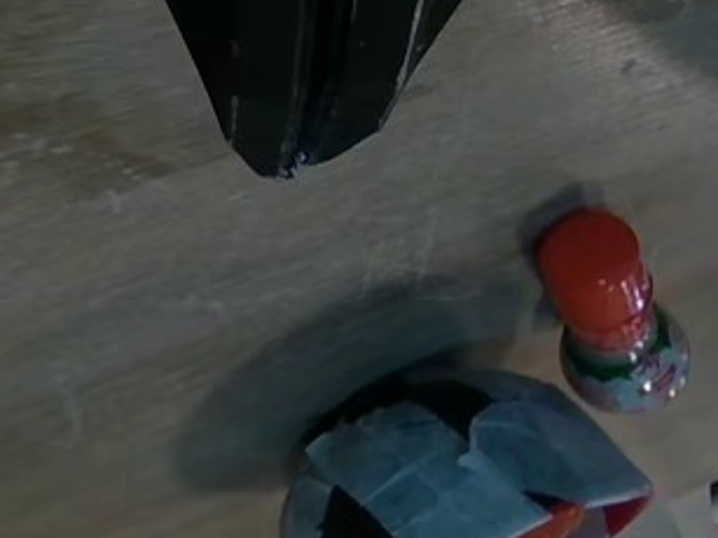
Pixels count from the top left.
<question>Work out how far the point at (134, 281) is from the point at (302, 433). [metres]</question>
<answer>0.142 metres</answer>
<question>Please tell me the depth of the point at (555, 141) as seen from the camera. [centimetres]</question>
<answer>23.9 centimetres</answer>
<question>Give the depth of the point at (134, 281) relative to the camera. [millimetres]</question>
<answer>202 millimetres</answer>
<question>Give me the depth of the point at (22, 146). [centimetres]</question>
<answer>15.2 centimetres</answer>
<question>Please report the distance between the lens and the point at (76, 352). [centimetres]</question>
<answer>21.4 centimetres</answer>
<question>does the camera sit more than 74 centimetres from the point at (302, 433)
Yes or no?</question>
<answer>No</answer>
